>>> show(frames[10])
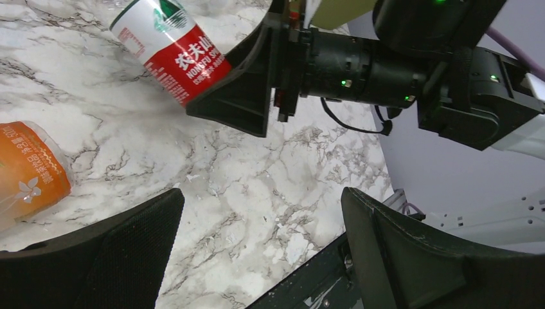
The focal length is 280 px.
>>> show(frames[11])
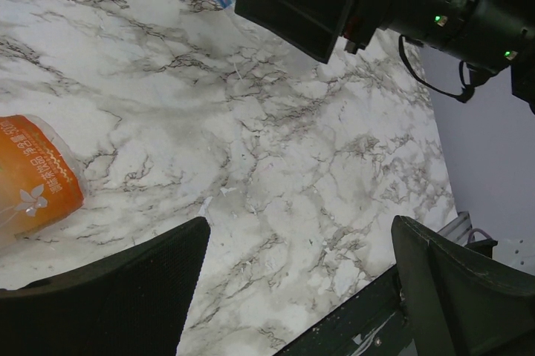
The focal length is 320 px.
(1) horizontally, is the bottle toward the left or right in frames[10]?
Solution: left
